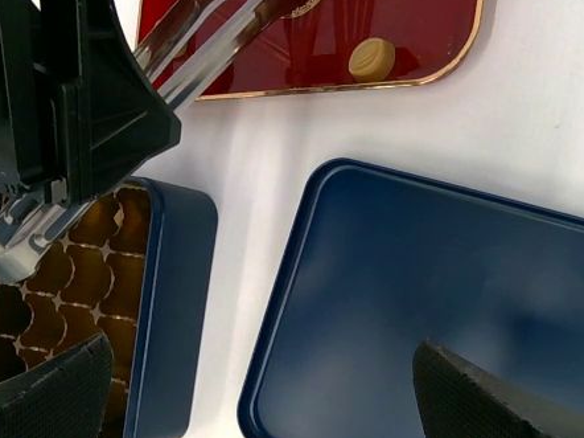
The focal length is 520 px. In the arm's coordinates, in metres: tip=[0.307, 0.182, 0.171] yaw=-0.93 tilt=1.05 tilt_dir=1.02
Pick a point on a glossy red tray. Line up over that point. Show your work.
Glossy red tray: pixel (424, 9)
Where the gripper would land: (421, 335)
Error right in the image ~ 0.007 m
Error up in the image ~ 0.176 m
Image right, in the arm's axes = (cos(yaw), sin(yaw)) = (cos(-0.93), sin(-0.93)) = (0.598, -0.802)
Image up, in the arm's axes = (-sin(yaw), cos(yaw)) = (0.802, 0.598)
Move = error right * image right + error up * image up = 0.007 * (0.598, -0.802) + 0.176 * (0.802, 0.598) = (0.145, 0.100) m
New position = tip + move = (0.307, 0.182) + (0.145, 0.100) = (0.452, 0.282) m
Distance to move = sqrt(0.145**2 + 0.100**2) = 0.176 m
Lined up already (within 0.02 m)? 0.176 >= 0.02, so no
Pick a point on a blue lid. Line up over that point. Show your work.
Blue lid: pixel (551, 299)
Where the gripper would land: (421, 335)
Error right in the image ~ 0.062 m
Error up in the image ~ 0.018 m
Image right, in the arm's axes = (cos(yaw), sin(yaw)) = (cos(-0.93), sin(-0.93)) = (0.598, -0.802)
Image up, in the arm's axes = (-sin(yaw), cos(yaw)) = (0.802, 0.598)
Move = error right * image right + error up * image up = 0.062 * (0.598, -0.802) + 0.018 * (0.802, 0.598) = (0.052, -0.039) m
New position = tip + move = (0.307, 0.182) + (0.052, -0.039) = (0.359, 0.143) m
Distance to move = sqrt(0.052**2 + (-0.039)**2) = 0.065 m
Lined up already (within 0.02 m)? 0.065 >= 0.02, so no
